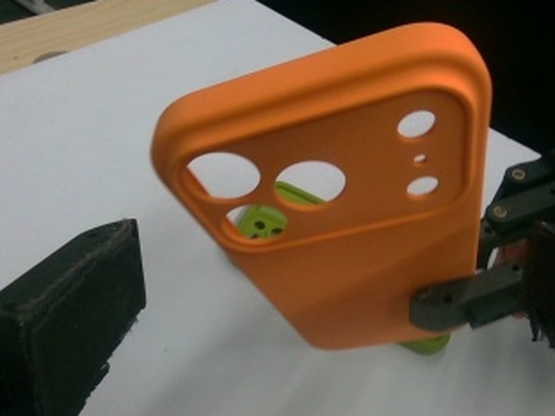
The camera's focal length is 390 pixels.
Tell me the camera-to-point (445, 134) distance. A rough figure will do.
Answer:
83 millimeters
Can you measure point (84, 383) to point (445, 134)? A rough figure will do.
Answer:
87 millimeters
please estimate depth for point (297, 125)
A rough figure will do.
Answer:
82 millimeters
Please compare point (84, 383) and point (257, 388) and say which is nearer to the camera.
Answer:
Point (84, 383)
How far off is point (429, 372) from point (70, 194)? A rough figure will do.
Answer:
250 millimeters
